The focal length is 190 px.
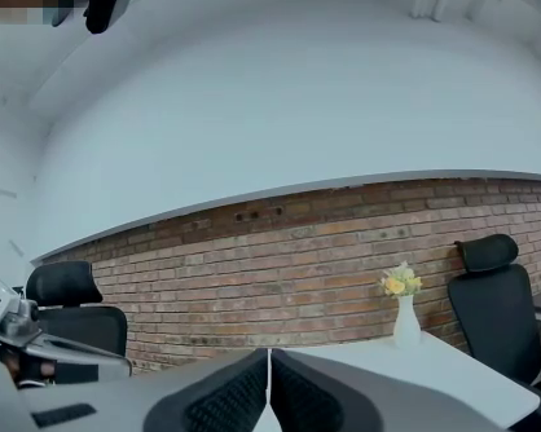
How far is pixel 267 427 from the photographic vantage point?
0.277 meters

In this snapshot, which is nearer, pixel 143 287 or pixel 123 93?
pixel 143 287

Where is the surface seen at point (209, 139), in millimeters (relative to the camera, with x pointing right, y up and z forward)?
(-300, 389, 946)

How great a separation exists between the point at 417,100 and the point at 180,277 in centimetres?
151.7

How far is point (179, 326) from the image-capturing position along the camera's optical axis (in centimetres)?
86.6

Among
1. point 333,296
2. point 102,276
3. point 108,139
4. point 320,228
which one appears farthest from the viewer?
point 108,139

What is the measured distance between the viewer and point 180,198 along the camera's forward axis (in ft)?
2.913

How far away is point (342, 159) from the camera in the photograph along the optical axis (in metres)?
0.790

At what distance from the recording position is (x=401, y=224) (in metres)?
0.803

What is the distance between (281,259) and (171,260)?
1.974 ft

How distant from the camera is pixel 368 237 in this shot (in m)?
0.817

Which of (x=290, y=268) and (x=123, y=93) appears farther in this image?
(x=123, y=93)

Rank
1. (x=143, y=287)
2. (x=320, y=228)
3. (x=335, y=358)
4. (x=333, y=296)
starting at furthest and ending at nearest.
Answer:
(x=143, y=287)
(x=320, y=228)
(x=333, y=296)
(x=335, y=358)

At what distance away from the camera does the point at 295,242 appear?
870 millimetres

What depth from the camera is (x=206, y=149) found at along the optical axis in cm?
93.2

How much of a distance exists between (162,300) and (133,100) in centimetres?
141.8

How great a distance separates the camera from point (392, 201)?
32.98 inches

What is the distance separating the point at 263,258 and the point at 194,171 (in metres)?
0.527

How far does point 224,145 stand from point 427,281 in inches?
44.29

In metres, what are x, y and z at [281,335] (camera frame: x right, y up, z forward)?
(0.052, -0.531, 0.766)

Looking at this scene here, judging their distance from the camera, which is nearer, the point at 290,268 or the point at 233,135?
the point at 290,268

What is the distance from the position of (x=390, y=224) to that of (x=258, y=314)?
733 mm

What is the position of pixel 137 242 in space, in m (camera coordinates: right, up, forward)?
(-0.810, -0.135, 1.052)
